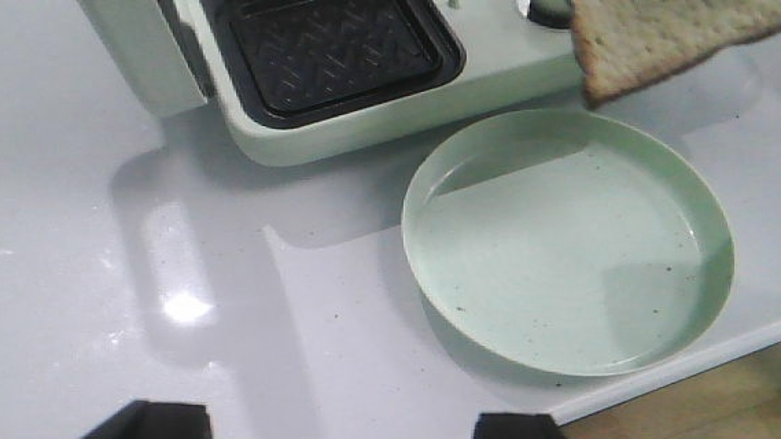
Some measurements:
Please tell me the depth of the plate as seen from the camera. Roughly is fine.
40 centimetres
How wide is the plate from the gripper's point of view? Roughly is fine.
18 centimetres
